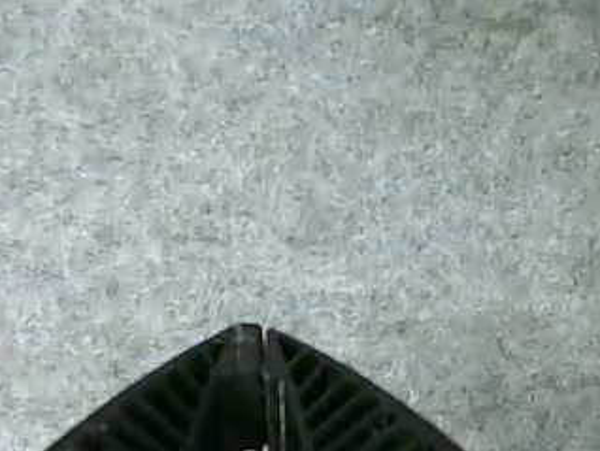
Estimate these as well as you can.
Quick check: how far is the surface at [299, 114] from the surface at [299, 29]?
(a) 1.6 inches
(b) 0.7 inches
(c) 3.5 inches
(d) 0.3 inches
b

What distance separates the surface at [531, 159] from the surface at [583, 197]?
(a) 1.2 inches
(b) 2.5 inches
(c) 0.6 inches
c

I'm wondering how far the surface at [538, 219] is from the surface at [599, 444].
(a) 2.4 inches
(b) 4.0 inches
a

